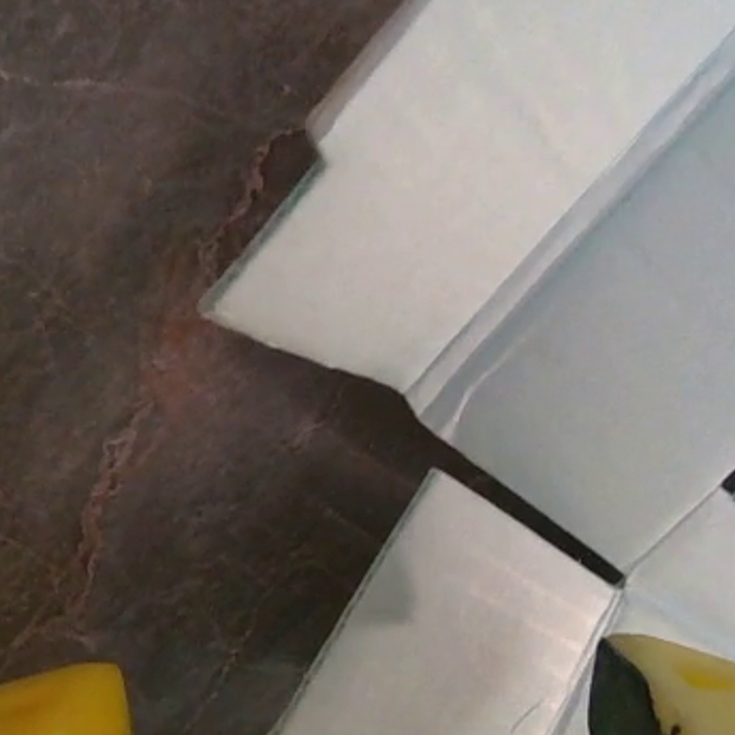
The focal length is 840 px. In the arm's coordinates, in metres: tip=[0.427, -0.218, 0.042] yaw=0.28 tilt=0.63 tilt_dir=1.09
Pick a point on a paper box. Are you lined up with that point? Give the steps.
Paper box: at (667, 208)
Where the gripper would land, going straight down: (357, 680)
Error right in the image ≈ 0.033 m
Error up in the image ≈ 0.052 m
Image right, in the arm's axes = (cos(yaw), sin(yaw)) = (cos(0.28), sin(0.28)) = (0.961, 0.276)
Image up, in the arm's axes = (-sin(yaw), cos(yaw)) = (-0.276, 0.961)
Move = error right × image right + error up × image up = 0.033 × (0.961, 0.276) + 0.052 × (-0.276, 0.961) = (0.017, 0.059) m
New position = tip + move = (0.427, -0.218) + (0.017, 0.059) = (0.444, -0.159) m
Length of the move = √(0.017² + 0.059²) = 0.061 m
Lined up (within 0.02 m)? 0.061 ≥ 0.02, so no
